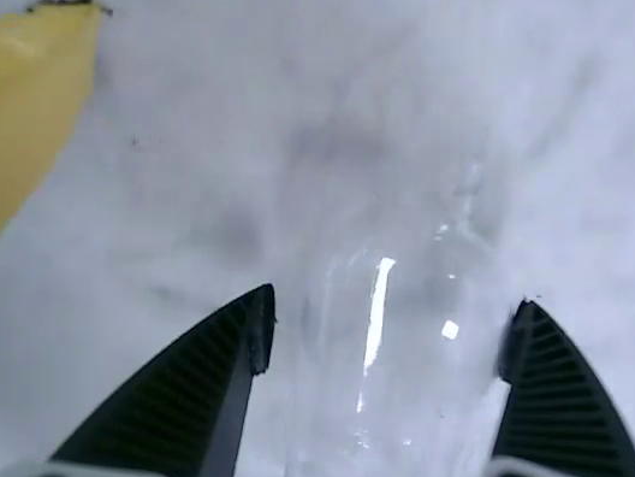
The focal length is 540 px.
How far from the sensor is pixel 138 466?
82mm

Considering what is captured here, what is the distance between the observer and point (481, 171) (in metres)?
0.133

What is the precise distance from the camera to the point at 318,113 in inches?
5.06

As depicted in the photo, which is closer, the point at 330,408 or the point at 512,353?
the point at 512,353

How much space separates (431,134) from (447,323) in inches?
2.03

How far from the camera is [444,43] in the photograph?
12.2 cm

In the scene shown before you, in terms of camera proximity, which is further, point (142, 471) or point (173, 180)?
point (173, 180)

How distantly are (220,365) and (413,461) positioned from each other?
0.283 ft

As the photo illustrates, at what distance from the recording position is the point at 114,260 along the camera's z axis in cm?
14.1

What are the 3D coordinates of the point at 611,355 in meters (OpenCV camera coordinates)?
(0.081, 0.032, 0.150)

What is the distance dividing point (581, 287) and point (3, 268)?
0.496 ft

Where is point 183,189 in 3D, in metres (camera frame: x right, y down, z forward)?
(-0.033, -0.012, 0.134)

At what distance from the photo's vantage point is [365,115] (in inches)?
5.11

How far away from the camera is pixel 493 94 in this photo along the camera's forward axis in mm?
125

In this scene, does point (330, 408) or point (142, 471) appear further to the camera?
point (330, 408)

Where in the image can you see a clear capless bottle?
[403,369]

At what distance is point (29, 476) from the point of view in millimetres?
74

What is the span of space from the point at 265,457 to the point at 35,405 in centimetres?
7.1
